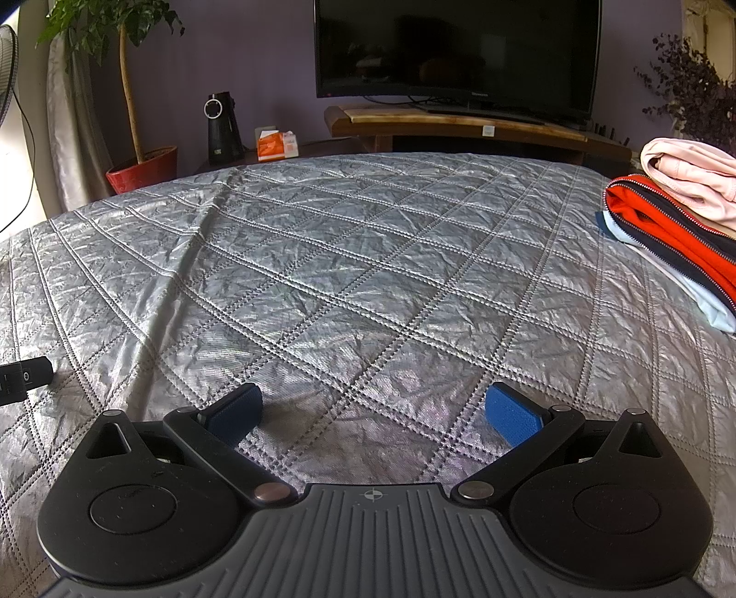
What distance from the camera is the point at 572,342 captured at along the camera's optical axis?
0.186 meters

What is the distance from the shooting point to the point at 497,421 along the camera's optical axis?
134mm

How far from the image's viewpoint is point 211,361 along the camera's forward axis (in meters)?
0.175

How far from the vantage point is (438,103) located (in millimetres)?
1059

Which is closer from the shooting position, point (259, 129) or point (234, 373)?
point (234, 373)

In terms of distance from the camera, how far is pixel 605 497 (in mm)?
48

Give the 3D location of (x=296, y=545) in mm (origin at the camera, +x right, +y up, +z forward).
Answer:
(-13, -37, 46)

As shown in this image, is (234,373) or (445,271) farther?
(445,271)

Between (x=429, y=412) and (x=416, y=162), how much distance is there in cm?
39.1

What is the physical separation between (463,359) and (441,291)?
6.1 centimetres

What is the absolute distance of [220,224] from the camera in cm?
31.0

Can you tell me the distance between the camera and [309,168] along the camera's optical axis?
436mm

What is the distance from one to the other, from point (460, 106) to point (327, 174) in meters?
0.897

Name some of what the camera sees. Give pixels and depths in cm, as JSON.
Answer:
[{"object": "wooden stand", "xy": [460, 122], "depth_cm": 88.3}, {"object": "TV", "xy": [455, 50], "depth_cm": 85.3}]

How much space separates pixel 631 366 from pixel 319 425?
7.26 inches

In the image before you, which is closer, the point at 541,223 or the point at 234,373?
the point at 234,373

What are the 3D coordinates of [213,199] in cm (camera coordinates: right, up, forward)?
(-18.8, 13.2, 35.4)

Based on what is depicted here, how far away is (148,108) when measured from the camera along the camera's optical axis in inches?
37.88
